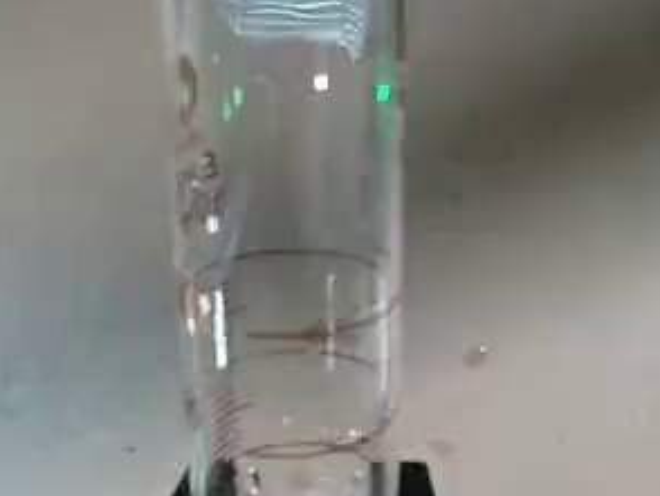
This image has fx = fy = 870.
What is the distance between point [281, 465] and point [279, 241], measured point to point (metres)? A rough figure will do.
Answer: around 0.03 metres
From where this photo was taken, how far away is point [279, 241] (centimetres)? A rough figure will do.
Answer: around 11 centimetres
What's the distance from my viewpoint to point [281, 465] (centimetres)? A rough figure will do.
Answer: around 12 centimetres
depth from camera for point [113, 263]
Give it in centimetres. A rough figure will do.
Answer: around 43 centimetres
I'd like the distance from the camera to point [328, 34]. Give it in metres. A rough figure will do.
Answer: around 0.10 metres
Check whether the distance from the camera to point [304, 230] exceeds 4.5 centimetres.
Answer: yep
